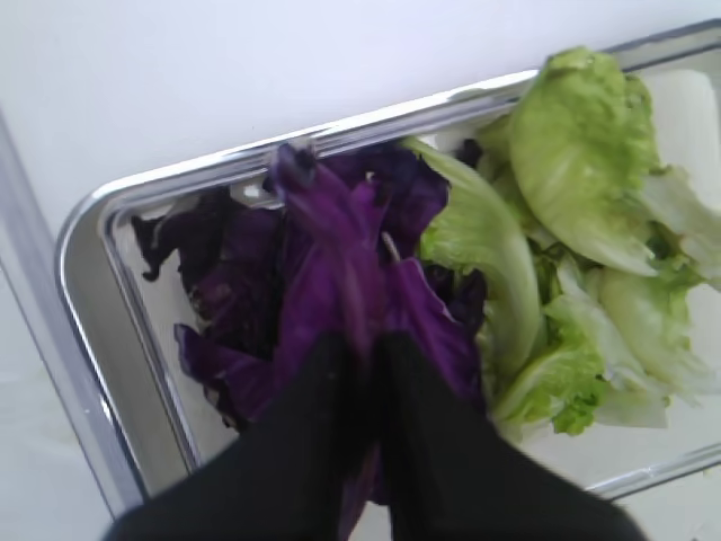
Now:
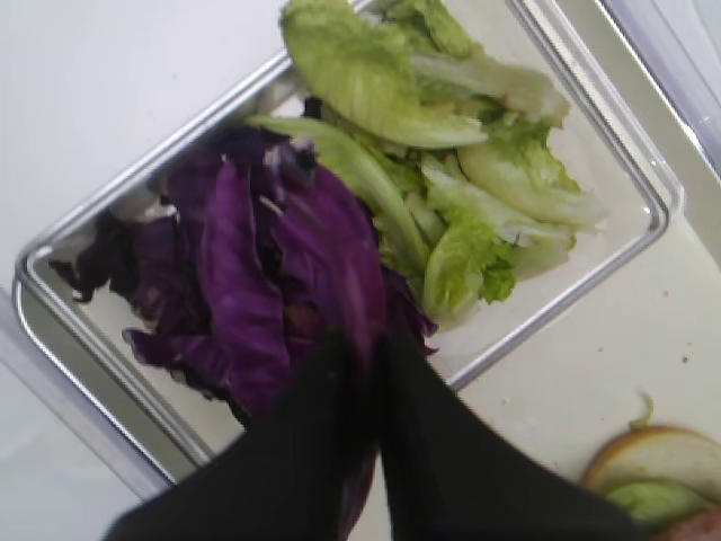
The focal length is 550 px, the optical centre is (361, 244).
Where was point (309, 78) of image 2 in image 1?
[519, 139]
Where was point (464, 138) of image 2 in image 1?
[632, 265]
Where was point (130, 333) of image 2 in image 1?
[183, 330]
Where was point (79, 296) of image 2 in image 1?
[148, 271]
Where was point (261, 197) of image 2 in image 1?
[385, 235]
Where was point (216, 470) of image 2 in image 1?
on the gripper
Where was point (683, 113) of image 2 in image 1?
out of view
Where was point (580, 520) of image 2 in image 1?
on the gripper
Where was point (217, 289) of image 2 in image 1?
[299, 315]
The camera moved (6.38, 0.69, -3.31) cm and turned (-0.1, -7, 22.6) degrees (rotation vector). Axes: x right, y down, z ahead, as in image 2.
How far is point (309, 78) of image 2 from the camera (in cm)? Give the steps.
Same point in image 1: (519, 139)
Lens distortion: small
Without the rotation = (519, 139) rotated by (0.1, 7, -22.6) degrees = (537, 66)
Shift in x = 537 - 309 = 228 px
Pixels from centre = 537 - 361 = 176 px
Depth = (focal length * move right - pixels from centre * move ahead) / shift = (550 * 6.38 - 176 * (-3.31)) / 228 = (3509 - (-582.56)) / 228 = 4091.56 / 228 = 17.9 cm
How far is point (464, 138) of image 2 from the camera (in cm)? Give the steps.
Same point in image 1: (632, 265)
Lens distortion: small
Without the rotation = (632, 265) rotated by (0.1, 7, -22.6) degrees = (705, 138)
Shift in x = 705 - 464 = 241 px
Pixels from centre = 705 - 361 = 344 px
Depth = (focal length * move right - pixels from centre * move ahead) / shift = (550 * 6.38 - 344 * (-3.31)) / 241 = (3509 - (-1138.64)) / 241 = 4647.64 / 241 = 19.3 cm
